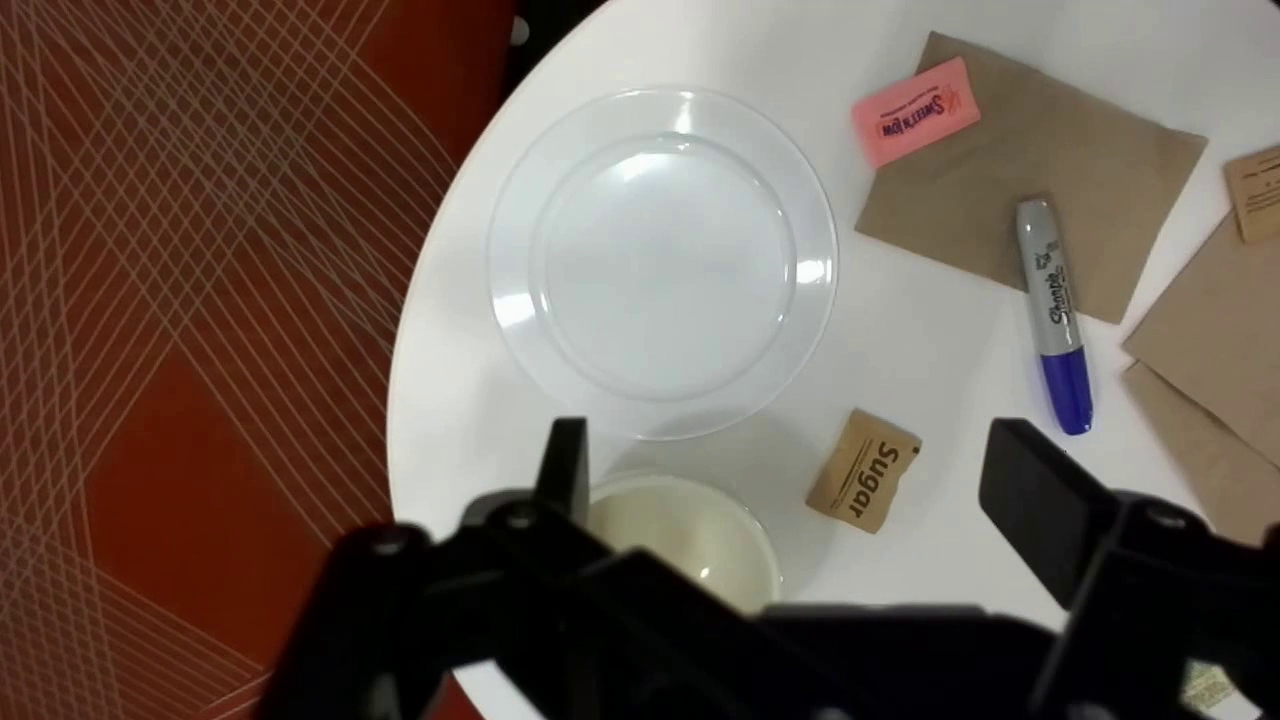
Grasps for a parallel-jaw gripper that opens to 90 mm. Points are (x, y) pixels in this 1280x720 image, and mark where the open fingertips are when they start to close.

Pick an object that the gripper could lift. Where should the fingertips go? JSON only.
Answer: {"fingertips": [[1010, 332], [1083, 306]]}

